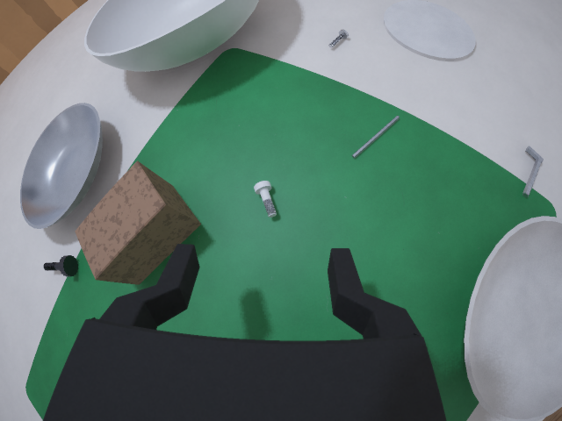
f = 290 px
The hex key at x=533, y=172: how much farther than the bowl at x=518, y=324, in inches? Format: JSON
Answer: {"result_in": 0.9}
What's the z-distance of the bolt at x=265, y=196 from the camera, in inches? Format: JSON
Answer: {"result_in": 7.4}
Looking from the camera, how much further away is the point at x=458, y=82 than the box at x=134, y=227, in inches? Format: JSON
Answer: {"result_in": 1.6}
